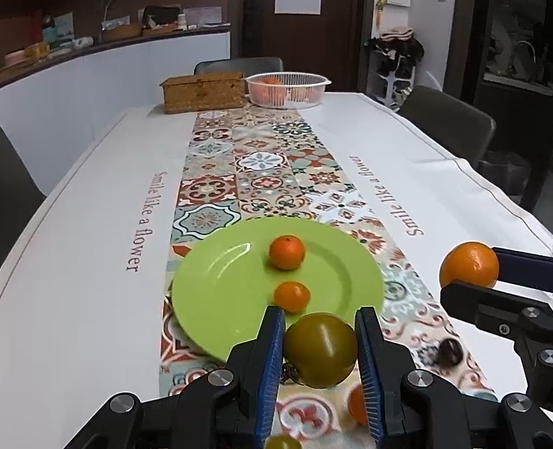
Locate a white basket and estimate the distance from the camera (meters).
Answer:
(287, 88), 0.908 meters

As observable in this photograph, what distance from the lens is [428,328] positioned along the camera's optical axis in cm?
29.7

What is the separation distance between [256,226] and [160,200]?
20.0 cm

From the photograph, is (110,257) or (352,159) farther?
(352,159)

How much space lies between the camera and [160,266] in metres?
0.39

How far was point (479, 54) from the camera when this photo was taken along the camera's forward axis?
1504 mm

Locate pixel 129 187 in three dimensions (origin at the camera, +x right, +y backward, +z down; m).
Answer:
(-0.270, -0.562, -0.067)

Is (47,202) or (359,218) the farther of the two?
(47,202)

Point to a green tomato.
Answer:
(321, 350)

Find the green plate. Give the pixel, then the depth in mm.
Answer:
(226,292), 344 mm

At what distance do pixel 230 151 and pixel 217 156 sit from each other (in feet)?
0.11

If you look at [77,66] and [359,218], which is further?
[77,66]

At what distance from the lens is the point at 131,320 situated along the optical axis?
319 millimetres

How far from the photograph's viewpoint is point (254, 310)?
324mm

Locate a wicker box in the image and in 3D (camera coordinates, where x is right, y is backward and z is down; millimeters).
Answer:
(203, 91), at (-229, -934, -399)

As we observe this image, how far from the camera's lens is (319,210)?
0.48 meters

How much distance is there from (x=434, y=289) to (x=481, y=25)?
6.312ft

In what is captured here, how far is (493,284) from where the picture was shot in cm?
13.7

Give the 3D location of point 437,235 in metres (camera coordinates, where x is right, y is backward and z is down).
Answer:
(0.226, -0.427, 0.015)

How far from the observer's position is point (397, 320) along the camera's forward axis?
310 mm

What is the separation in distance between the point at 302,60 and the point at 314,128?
1.73 m
